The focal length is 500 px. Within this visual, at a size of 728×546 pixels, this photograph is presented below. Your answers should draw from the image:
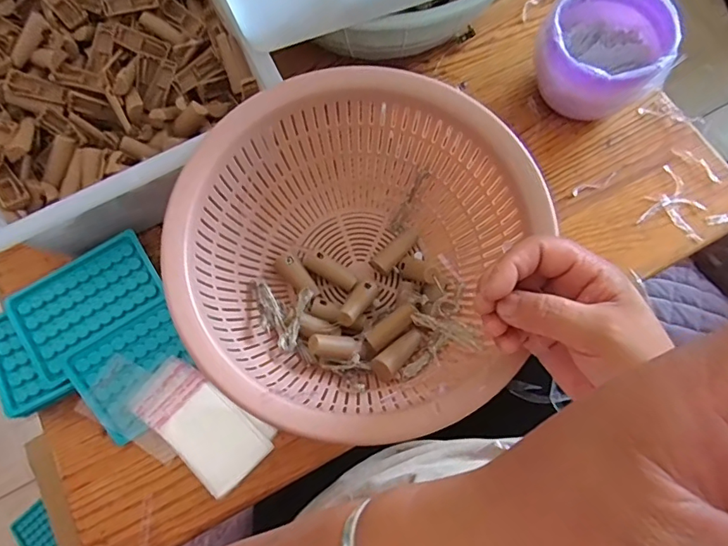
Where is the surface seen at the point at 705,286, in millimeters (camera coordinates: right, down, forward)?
(401, 16, 592)

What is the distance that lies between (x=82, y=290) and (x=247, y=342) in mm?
174

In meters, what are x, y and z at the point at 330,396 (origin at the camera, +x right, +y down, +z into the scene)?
(-0.027, 0.099, 0.395)

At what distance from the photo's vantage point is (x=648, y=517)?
10.5 cm

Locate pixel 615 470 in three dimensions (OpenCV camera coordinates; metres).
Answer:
(0.056, 0.044, 0.111)

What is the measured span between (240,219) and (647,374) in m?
0.377

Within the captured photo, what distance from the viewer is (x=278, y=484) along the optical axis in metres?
0.433

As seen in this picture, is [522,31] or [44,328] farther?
[522,31]

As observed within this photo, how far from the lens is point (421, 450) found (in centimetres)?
44.7

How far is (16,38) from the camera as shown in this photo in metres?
0.450

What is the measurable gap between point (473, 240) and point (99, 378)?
35.5 centimetres

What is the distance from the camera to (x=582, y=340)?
271mm

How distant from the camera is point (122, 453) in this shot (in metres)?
0.444

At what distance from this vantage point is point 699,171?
49.1 centimetres

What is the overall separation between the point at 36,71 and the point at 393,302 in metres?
0.392

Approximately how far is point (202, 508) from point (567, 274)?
353 millimetres

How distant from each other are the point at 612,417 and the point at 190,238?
32.8 centimetres

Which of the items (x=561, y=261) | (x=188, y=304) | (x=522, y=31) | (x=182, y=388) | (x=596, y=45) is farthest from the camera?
(x=522, y=31)

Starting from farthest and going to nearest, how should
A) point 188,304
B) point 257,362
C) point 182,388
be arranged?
1. point 182,388
2. point 257,362
3. point 188,304

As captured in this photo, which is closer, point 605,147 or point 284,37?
point 284,37

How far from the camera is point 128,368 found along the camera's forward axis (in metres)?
0.439

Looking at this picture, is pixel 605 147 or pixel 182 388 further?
pixel 605 147

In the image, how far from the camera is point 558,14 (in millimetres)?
451
